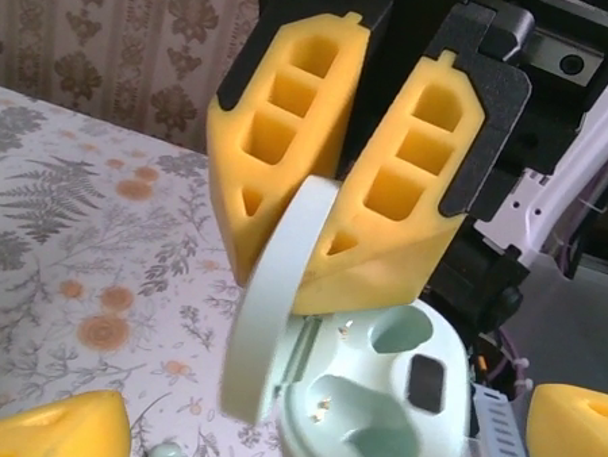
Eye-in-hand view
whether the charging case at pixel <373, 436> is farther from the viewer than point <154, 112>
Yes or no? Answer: No
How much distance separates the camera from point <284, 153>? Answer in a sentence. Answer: That's 120 millimeters.
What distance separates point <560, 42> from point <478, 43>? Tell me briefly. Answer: Roughly 30 millimeters in a straight line.
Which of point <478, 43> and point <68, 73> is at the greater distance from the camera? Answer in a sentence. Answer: Point <68, 73> is further away.
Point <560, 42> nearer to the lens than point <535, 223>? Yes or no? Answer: Yes
